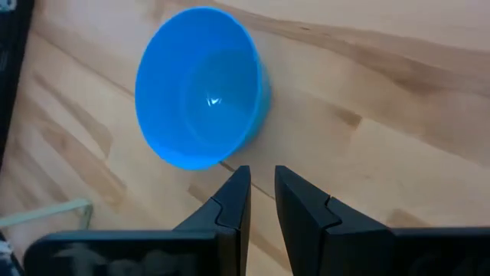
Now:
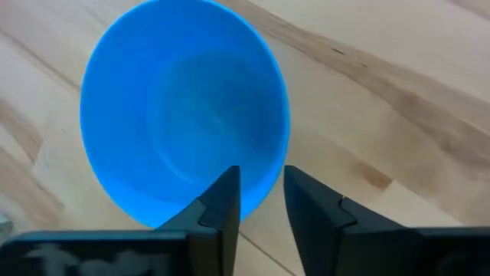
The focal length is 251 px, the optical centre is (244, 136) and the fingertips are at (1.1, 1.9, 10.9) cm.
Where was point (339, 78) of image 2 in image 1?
[309, 48]
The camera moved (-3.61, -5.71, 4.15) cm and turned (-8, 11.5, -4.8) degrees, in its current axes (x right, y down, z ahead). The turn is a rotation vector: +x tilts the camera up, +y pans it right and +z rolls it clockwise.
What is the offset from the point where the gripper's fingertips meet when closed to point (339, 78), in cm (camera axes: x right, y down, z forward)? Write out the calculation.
Same point in image 1: (309, 48)
Lens distortion: small
Corrected for the turn = (309, 48) rotated by (8, -11.5, 4.8) degrees = (268, 14)
Parallax in x = 268 - 339 = -71 px
Pixels from centre = 268 - 244 = 24 px
Depth = (focal length * move right - pixels from centre * move ahead) / parallax = (251 * (-3.61) - 24 * 4.15) / (-71) = (-906.11 - 99.6) / (-71) = -1005.71 / (-71) = 14.2 cm
Right of the camera = (x - centre x) * depth / focal length = (339 - 244) * 14.2 / 251 = 5.4 cm
Down from the camera = (y - centre y) * depth / focal length = (78 - 136) * 14.2 / 251 = -3.3 cm
Offset = (right, down, depth) - fingertips = (5.4, -3.3, 14.2) - (1.1, 1.9, 10.9) = (4.3, -5.2, 3.3) cm
Would closing now pinch that exact spot? no
